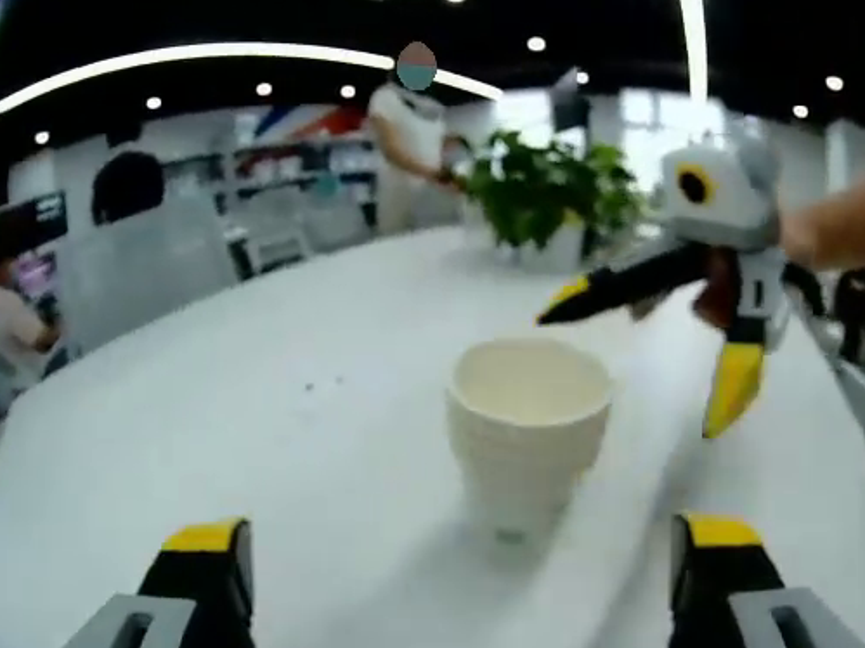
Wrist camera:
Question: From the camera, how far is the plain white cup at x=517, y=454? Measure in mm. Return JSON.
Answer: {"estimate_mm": 134}

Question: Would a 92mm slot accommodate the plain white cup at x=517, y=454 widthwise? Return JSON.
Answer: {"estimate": true}

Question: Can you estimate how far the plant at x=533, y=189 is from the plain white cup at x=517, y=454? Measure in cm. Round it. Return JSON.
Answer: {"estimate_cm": 61}

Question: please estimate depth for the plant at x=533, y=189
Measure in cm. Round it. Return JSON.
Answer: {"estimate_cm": 61}

